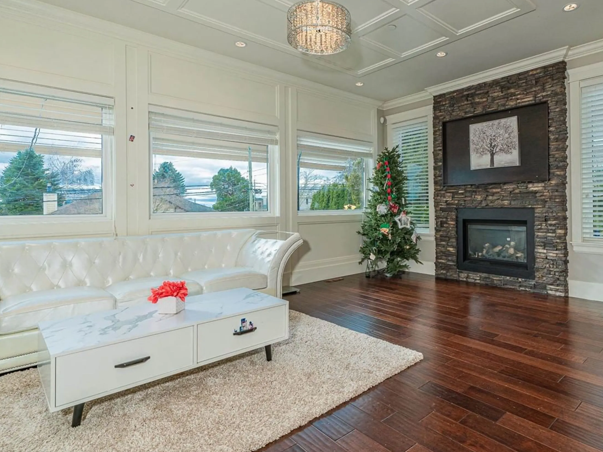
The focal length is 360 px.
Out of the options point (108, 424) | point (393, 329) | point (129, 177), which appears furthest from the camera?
point (129, 177)

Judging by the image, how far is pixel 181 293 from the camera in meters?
2.44

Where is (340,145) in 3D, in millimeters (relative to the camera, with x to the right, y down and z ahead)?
(653, -1324, 5735)

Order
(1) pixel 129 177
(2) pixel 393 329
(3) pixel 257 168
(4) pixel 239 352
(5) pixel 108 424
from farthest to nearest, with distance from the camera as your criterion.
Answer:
(3) pixel 257 168 → (1) pixel 129 177 → (2) pixel 393 329 → (4) pixel 239 352 → (5) pixel 108 424

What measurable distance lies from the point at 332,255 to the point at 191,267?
92.3 inches

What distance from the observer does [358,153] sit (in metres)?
6.05

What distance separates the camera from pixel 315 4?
2579mm

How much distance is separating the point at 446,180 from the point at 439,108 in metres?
1.14

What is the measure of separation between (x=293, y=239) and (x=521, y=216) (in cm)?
306

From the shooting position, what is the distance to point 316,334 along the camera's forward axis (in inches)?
125

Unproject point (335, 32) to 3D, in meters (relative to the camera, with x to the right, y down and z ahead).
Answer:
(0.28, -1.54, 2.73)

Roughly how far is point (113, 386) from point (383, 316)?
2446 millimetres

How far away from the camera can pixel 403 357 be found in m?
2.67

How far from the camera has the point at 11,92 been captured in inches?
131

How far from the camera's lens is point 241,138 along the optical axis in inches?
185

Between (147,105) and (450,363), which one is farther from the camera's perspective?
(147,105)

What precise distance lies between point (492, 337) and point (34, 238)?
410cm

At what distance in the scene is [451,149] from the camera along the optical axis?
5.24 meters

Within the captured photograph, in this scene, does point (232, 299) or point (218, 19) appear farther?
point (218, 19)

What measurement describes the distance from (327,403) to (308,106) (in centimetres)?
417

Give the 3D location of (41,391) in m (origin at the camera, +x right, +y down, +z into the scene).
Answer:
(-1.55, 0.98, 2.43)

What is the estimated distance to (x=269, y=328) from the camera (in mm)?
2563

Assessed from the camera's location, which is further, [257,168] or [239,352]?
[257,168]
